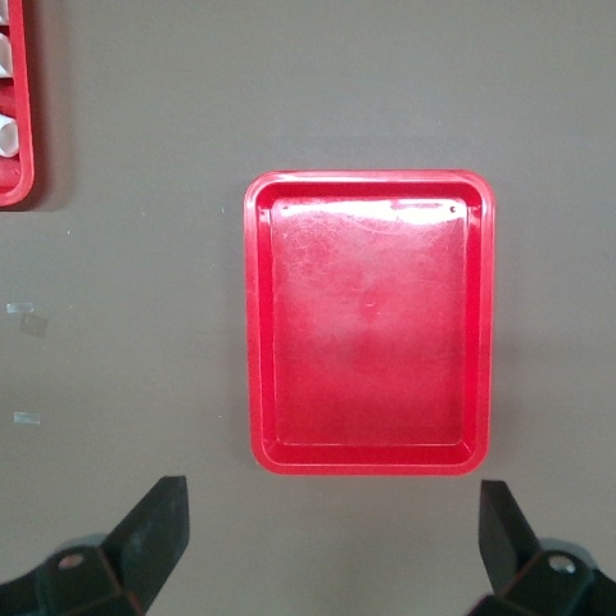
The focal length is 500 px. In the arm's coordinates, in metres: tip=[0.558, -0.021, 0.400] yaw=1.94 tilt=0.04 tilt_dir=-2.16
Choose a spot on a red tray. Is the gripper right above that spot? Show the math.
Red tray: pixel (257, 334)
Where the gripper would land: (367, 333)
Error right in the image ~ -0.118 m
Error up in the image ~ 0.005 m
Image right, in the arm's axes = (cos(yaw), sin(yaw)) = (cos(1.94), sin(1.94)) = (-0.361, 0.933)
Image up, in the arm's axes = (-sin(yaw), cos(yaw)) = (-0.933, -0.361)
Move = error right * image right + error up * image up = -0.118 * (-0.361, 0.933) + 0.005 * (-0.933, -0.361) = (0.038, -0.112) m
Goal = tip + move = (0.558, -0.021) + (0.038, -0.112) = (0.596, -0.133) m
Distance to move = sqrt(0.038**2 + (-0.112)**2) = 0.118 m
Lined up (within 0.02 m)? 0.118 >= 0.02, so no
